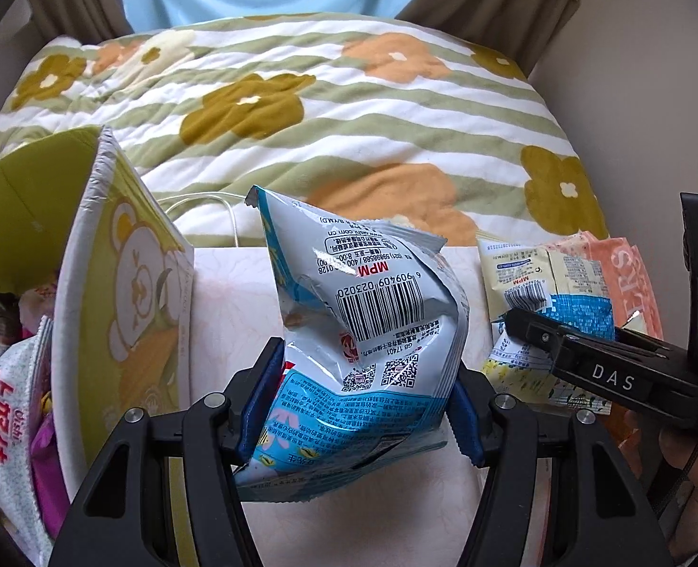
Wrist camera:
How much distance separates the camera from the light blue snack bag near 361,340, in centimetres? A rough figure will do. 9 centimetres
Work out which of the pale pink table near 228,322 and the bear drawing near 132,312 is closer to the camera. the bear drawing
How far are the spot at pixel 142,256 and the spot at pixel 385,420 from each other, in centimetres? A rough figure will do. 11 centimetres
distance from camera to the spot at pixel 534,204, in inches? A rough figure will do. 18 inches
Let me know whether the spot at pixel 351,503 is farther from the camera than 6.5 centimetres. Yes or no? yes
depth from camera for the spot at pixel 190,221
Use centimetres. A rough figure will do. 38 centimetres
